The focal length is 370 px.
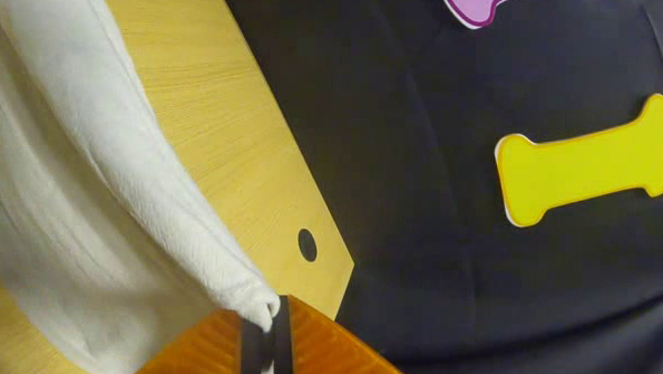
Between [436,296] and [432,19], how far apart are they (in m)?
0.60

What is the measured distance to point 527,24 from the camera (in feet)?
1.33

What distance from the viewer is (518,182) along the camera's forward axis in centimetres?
53.8

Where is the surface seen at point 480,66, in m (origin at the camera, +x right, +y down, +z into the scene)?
(0.232, -0.192, 0.475)

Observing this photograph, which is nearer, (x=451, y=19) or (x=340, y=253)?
(x=451, y=19)

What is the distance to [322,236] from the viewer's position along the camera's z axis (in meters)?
0.69

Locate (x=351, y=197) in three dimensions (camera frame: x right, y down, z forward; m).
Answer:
(0.040, 0.023, 0.705)

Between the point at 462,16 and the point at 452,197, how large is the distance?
13.39 inches

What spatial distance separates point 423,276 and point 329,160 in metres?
0.34

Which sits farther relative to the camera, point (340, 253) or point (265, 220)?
point (340, 253)

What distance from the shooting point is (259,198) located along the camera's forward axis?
517 millimetres

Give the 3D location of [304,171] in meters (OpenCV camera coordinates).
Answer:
(-0.052, -0.034, 0.694)

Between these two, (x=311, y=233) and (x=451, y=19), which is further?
(x=311, y=233)

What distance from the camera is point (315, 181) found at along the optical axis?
28.40 inches

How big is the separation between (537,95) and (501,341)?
604 mm

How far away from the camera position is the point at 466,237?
636mm

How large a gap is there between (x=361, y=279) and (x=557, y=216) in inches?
17.85

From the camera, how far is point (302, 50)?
58.3cm

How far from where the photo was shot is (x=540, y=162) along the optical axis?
1.651 ft

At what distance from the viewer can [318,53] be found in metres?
0.57

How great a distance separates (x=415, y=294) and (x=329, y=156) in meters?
0.39
